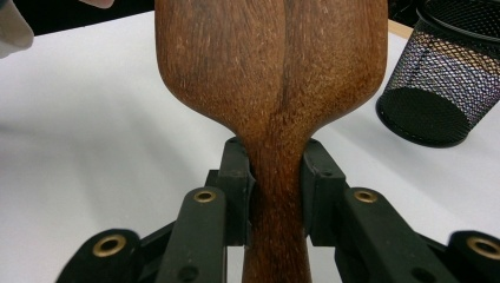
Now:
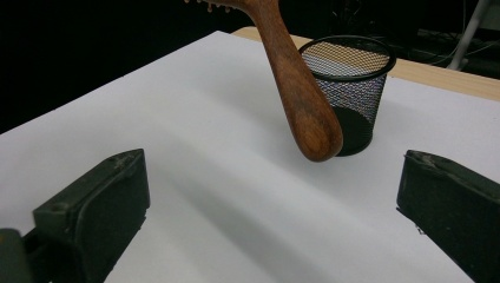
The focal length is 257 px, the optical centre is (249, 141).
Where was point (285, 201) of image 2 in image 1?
[363, 183]
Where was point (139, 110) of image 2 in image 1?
hidden
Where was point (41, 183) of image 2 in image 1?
[64, 101]
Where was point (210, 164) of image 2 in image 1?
hidden
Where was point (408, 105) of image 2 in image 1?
out of view
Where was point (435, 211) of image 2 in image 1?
on the gripper
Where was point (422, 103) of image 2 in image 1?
out of view
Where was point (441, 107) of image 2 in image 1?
out of view
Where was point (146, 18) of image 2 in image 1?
out of view
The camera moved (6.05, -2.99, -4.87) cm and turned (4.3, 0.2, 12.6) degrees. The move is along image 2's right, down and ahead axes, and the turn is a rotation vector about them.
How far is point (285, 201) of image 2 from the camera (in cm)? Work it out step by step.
Same point in image 1: (363, 183)
Lens distortion: small
Corrected for the turn = (363, 183) rotated by (-4.3, -0.2, -12.6) degrees = (372, 177)
Shift in x = 372 − 285 = 87 px
Pixels from centre = 372 − 249 = 123 px
Depth = (focal length × move right − pixels from centre × move ahead) / shift = (257 × 6.05 − 123 × (-4.87)) / 87 = (1554.85 − (-599.01)) / 87 = 2153.86 / 87 = 24.8 cm
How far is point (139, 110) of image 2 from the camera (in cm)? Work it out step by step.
Same point in image 1: hidden, so can't triangulate
Estimated depth ≈ 39.6 cm
